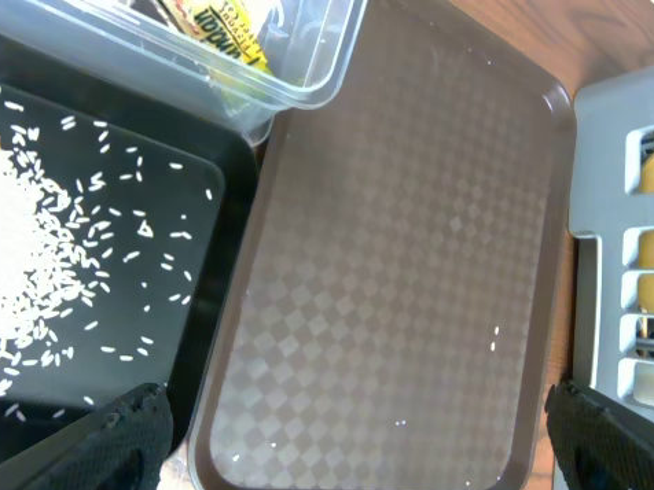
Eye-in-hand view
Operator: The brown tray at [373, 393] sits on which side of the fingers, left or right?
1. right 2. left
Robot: 1
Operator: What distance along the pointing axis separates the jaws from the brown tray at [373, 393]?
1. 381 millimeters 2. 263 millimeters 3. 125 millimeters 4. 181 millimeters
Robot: 4
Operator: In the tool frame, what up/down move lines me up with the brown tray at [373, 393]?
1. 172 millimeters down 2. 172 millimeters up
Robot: 1
